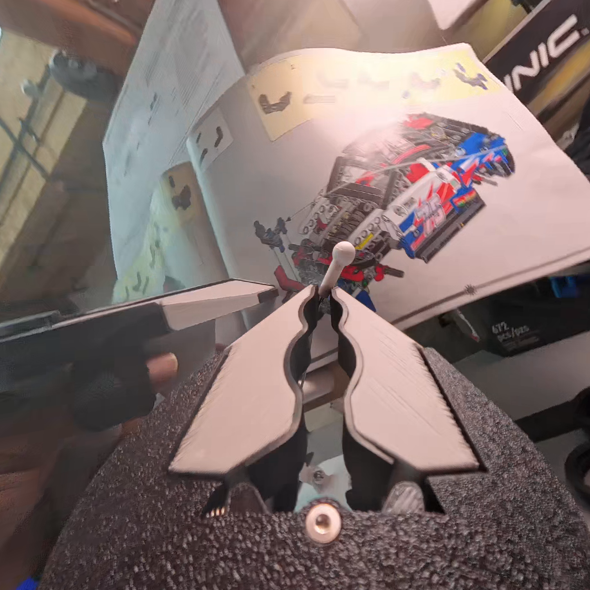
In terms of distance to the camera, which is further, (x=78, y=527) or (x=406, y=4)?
(x=406, y=4)

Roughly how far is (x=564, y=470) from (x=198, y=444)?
258 mm

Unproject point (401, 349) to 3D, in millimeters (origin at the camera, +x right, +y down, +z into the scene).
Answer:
(33, 17, 92)

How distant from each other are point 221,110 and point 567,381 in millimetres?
354

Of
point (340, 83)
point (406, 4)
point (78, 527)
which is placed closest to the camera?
point (78, 527)

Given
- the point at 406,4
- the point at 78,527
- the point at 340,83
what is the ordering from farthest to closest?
the point at 406,4 > the point at 340,83 > the point at 78,527

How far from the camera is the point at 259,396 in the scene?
0.079m

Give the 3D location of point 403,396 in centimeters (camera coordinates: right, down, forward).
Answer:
(2.8, 2.6, 7.6)

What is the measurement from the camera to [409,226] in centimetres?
16.1

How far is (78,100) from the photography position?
298.1 cm

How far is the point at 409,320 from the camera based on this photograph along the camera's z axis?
0.488 feet

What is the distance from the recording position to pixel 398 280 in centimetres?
15.6

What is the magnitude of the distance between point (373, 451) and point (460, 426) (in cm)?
2.2

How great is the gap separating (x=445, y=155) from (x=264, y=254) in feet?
0.393

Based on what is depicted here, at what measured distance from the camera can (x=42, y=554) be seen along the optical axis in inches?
5.58

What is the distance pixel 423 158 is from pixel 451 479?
171mm

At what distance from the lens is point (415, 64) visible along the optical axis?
0.710ft

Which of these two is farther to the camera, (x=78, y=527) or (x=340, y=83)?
(x=340, y=83)

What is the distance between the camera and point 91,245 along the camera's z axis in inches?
200.73

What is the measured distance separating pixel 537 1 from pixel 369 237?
321 mm

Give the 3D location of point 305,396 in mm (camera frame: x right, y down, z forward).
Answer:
(7, 60, 180)

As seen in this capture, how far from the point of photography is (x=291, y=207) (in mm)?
193
